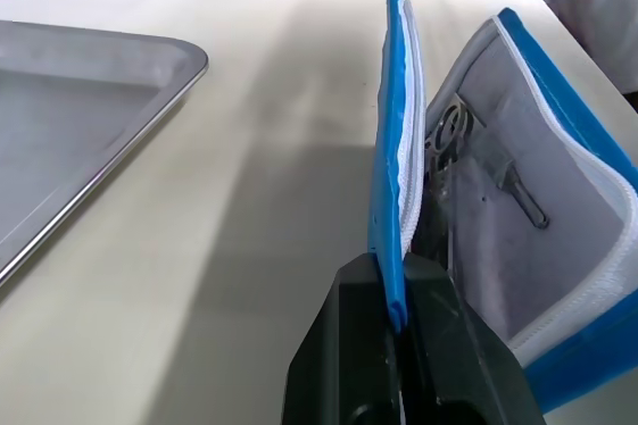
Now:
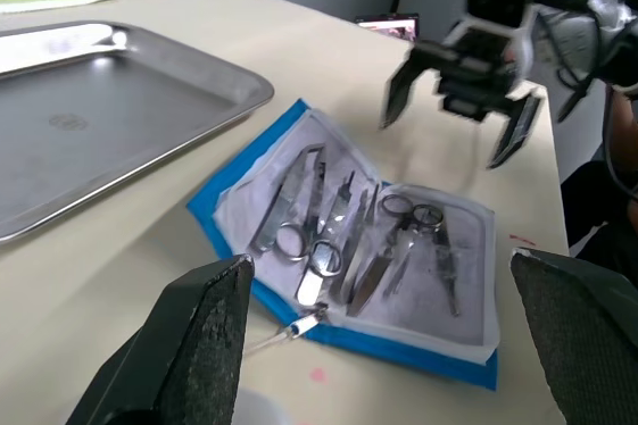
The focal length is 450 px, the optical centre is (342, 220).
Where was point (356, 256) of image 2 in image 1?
hidden
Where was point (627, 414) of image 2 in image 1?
on the gripper
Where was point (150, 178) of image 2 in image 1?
[65, 246]
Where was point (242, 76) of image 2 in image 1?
[157, 48]
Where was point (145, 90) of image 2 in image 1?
[23, 106]
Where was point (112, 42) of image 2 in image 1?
out of view
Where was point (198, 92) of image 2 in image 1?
[102, 88]
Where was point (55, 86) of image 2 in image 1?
out of view
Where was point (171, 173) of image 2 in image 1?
[95, 225]
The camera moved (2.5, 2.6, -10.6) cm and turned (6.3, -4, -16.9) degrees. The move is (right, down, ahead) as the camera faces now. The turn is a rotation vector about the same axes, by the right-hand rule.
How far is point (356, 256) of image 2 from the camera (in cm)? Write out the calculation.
Match in image 1: hidden, so can't triangulate
Estimated depth ≈ 26.9 cm
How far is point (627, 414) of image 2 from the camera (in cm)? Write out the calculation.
Match in image 1: it moves with the camera, so can't triangulate
Estimated depth ≈ 6.3 cm
